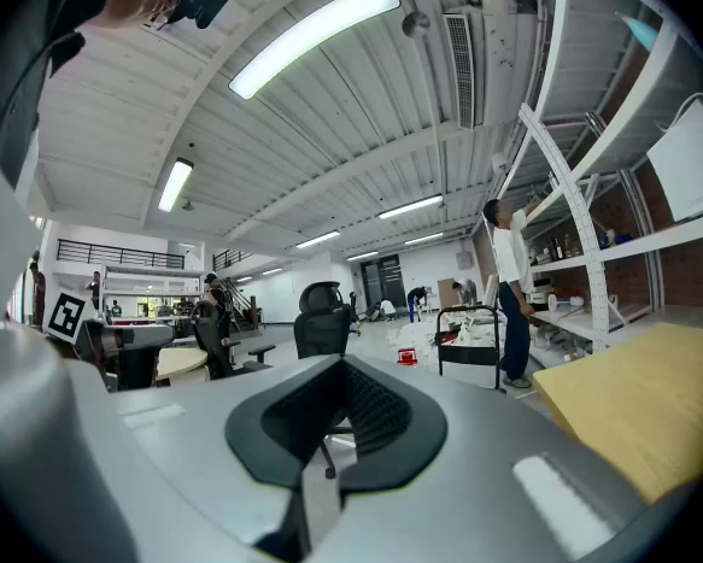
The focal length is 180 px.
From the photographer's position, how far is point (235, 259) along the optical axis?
611.0 cm

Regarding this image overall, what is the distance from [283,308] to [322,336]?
570.4 centimetres

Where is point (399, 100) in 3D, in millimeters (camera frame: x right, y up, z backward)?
(506, 1805, -1295)

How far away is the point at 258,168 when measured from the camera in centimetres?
198.3

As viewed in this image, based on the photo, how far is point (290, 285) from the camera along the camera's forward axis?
605.1cm

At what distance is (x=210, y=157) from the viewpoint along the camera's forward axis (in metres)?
1.545

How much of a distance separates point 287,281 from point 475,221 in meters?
6.309

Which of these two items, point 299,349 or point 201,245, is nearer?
point 299,349

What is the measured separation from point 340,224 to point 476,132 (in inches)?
131.66

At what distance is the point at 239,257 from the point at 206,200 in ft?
13.284

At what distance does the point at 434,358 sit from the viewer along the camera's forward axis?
2336mm

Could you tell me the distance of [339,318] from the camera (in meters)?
1.090

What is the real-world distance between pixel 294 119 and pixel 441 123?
1.683m

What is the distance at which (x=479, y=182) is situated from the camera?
2919 mm

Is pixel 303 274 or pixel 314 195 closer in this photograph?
pixel 314 195

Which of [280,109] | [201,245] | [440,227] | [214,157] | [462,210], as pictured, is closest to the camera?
[280,109]

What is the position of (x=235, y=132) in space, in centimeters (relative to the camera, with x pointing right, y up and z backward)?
(-122.0, 155.4, -133.5)

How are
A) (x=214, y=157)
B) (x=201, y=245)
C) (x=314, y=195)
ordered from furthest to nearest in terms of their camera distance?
1. (x=201, y=245)
2. (x=314, y=195)
3. (x=214, y=157)

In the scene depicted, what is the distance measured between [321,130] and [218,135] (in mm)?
1138

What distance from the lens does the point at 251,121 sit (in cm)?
127.2

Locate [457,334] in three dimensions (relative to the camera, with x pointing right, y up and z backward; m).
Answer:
(1.732, -0.889, -2.717)

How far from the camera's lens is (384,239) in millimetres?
5691

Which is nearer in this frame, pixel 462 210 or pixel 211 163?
pixel 211 163
